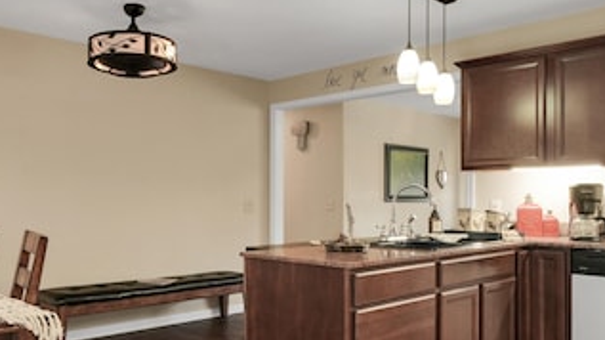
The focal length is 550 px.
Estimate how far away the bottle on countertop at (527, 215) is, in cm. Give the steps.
Opposite edges: (529, 193), (528, 237)
Physical span ≈ 31.5 cm
Span in the image = √((529 - 528)² + (237 - 193)²) = 44 px
Depth = focal length × physical span / span in the image = 550 × 31.5 / 44 = 393.8 cm
